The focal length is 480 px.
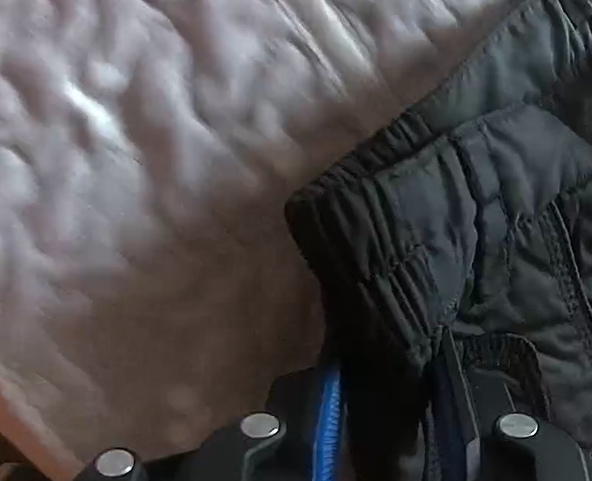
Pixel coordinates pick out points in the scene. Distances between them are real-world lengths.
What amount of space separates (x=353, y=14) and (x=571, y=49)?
0.265 ft

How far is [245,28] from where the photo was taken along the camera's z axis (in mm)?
146

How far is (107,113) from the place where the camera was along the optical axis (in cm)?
13.8

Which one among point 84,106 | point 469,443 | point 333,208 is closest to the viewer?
point 469,443

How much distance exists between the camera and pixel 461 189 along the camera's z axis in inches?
4.60

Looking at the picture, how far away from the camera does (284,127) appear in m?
0.152

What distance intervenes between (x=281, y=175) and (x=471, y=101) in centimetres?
6.3

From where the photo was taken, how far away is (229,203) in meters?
0.150

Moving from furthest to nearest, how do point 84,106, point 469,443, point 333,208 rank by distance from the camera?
point 84,106
point 333,208
point 469,443

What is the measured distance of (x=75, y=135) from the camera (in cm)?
13.6

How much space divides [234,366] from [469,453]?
0.095 meters

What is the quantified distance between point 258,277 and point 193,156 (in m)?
0.043

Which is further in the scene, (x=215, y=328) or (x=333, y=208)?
(x=215, y=328)

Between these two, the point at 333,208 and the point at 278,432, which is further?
the point at 333,208

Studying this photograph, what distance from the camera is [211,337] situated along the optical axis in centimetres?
15.0

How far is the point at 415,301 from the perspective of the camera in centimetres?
10.4

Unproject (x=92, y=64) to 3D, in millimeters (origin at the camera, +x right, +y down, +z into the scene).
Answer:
(-66, -53, 135)

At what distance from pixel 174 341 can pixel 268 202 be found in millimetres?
54

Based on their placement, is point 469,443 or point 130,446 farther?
point 130,446

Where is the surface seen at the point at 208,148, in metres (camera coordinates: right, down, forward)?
(-0.028, -0.028, 0.147)

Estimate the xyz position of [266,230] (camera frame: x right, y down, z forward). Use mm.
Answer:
(-9, -3, 154)

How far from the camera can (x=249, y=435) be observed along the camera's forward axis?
0.077 m
